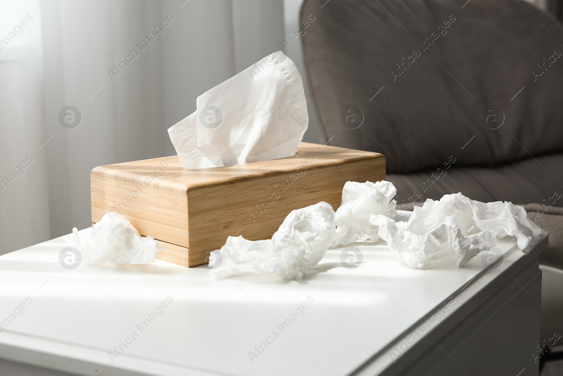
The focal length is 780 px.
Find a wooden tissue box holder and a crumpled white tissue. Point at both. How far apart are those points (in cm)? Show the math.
Wooden tissue box holder: pixel (223, 197), depth ≈ 63.4 cm
Crumpled white tissue: pixel (455, 230), depth ≈ 60.3 cm
Offset in the image plane ≈ 18.3 cm
Depth offset = 63.4 - 60.3 = 3.1 cm
Distance = sqrt(offset in the image plane^2 + depth offset^2) = sqrt(18.3^2 + 3.1^2) = 18.6 cm
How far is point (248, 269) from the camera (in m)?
0.592
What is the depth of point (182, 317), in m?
0.530
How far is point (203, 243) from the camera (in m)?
0.627
